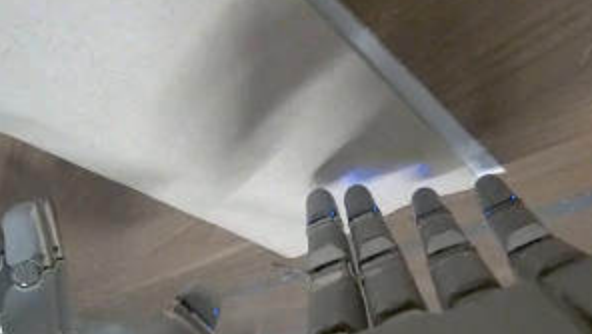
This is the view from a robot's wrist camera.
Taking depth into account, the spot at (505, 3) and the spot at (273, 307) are 480 millimetres apart.
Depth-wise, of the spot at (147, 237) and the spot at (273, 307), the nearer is the spot at (147, 237).
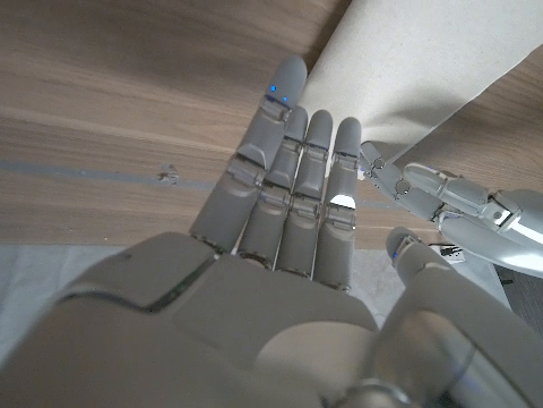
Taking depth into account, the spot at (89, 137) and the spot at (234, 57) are 151 millimetres apart.
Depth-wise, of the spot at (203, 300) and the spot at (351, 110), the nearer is the spot at (203, 300).
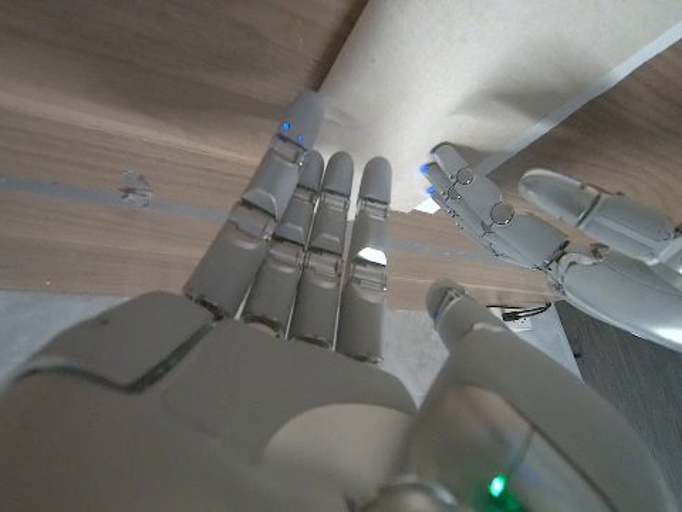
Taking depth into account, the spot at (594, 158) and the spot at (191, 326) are 297 millimetres apart.
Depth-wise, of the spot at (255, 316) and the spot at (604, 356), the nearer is the spot at (255, 316).
